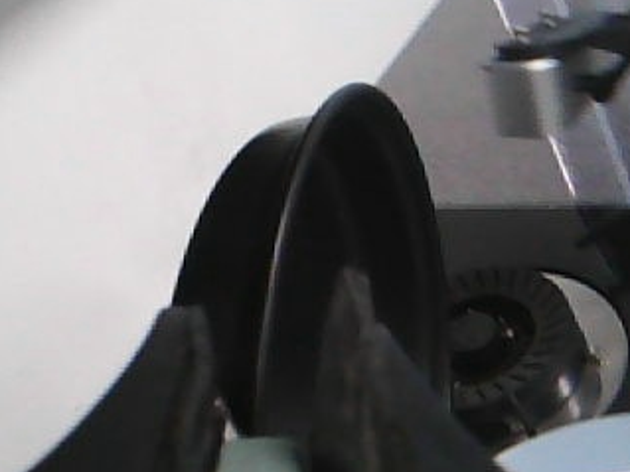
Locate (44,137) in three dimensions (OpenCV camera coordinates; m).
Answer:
(-0.176, -0.064, 0.621)

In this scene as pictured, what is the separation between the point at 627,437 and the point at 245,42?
19.36 inches

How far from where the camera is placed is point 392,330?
1.104 feet

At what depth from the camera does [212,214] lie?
8.67 inches

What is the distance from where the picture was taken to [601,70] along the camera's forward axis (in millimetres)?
302

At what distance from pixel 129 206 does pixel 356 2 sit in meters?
0.323

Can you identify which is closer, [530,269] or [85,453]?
[85,453]

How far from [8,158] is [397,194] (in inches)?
14.18

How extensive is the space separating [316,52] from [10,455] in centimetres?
41.5

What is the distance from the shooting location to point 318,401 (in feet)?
0.396

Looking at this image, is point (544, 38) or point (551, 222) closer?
point (544, 38)

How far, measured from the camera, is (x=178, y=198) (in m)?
0.713

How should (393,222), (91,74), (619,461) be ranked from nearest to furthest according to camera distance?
(393,222), (619,461), (91,74)

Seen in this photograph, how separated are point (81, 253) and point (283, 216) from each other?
1.513 feet

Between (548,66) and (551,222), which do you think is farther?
(551,222)

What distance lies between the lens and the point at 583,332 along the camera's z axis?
529mm

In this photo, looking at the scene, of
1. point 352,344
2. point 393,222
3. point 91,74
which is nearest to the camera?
point 352,344

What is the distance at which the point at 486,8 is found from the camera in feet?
3.173

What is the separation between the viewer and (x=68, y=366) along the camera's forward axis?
64.3 cm

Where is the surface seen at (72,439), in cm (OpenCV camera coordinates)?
(-2.2, 1.8, 8.8)

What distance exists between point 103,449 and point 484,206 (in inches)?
24.90

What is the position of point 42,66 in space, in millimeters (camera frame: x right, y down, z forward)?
(-178, -110, 620)

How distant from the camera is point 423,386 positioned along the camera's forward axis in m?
0.102
